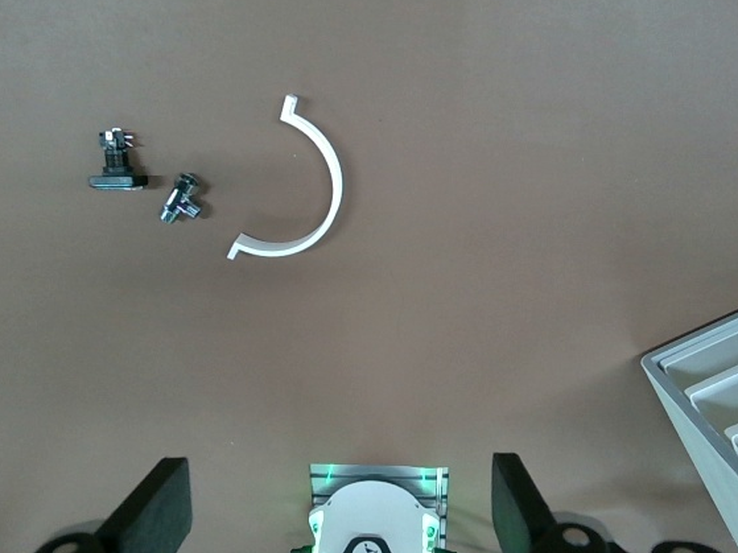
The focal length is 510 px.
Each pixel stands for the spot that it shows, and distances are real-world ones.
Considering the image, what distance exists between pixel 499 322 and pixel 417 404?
0.155 m

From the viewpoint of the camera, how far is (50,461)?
74.4cm

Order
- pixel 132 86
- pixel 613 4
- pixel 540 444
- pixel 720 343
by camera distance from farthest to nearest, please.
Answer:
pixel 540 444 → pixel 720 343 → pixel 132 86 → pixel 613 4

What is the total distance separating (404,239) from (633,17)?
1.020 feet

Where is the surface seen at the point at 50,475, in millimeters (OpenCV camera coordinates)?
(-469, 294, 755)

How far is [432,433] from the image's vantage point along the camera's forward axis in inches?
26.81

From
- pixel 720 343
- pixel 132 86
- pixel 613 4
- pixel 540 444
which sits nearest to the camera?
pixel 613 4

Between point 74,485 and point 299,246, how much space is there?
52.9 cm

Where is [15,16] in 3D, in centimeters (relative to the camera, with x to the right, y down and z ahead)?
(-35.7, -26.3, 51.6)

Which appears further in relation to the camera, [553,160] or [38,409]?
[38,409]

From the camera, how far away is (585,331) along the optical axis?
607 mm

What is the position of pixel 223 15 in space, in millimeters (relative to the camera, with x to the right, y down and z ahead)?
(-143, -258, 502)

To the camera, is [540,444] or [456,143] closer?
[456,143]

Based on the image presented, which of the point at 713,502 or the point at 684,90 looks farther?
the point at 713,502

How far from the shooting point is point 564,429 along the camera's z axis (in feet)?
2.177

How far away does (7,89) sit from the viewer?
0.543 metres

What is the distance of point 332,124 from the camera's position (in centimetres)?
53.5

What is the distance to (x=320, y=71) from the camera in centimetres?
51.6

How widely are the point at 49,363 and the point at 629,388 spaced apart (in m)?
0.749

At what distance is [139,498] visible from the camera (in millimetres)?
126

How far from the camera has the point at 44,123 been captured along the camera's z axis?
555mm

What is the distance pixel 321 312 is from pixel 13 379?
0.437m

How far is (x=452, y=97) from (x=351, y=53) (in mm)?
110
